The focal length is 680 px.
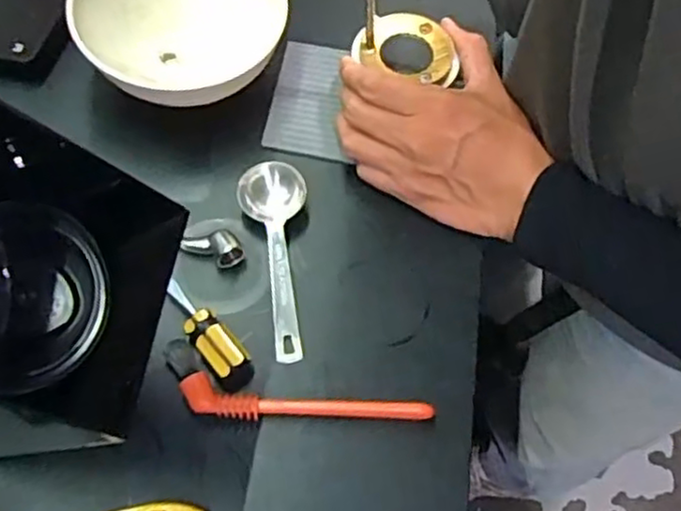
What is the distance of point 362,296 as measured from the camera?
0.44 meters

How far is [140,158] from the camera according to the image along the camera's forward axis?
1.579 ft

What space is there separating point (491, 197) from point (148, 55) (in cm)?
26.6

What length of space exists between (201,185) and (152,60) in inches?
4.19

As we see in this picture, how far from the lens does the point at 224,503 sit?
0.38 meters

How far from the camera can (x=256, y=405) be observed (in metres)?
0.39

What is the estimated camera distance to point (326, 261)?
0.45 m

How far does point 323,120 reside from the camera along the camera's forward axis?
50.1 centimetres

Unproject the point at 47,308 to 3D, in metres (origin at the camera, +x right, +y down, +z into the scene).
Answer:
(-0.133, 0.025, 0.308)

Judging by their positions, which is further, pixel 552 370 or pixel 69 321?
pixel 552 370

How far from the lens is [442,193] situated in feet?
1.46

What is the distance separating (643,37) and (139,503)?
336mm

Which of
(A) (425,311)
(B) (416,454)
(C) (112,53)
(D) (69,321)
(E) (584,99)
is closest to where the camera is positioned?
(D) (69,321)

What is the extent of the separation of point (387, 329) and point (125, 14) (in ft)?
0.96

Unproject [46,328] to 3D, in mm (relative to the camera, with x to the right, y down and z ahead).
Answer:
(-133, 33, 306)

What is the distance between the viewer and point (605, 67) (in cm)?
32.2

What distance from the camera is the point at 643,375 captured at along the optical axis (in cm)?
53.5

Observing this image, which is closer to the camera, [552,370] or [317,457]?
[317,457]

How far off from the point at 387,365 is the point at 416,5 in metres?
0.36

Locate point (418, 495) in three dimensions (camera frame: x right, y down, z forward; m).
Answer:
(0.044, 0.135, 0.377)

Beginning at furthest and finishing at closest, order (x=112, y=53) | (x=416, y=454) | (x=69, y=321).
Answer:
(x=112, y=53) → (x=416, y=454) → (x=69, y=321)

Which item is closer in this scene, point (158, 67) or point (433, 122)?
point (433, 122)

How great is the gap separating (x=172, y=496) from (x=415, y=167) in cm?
24.7
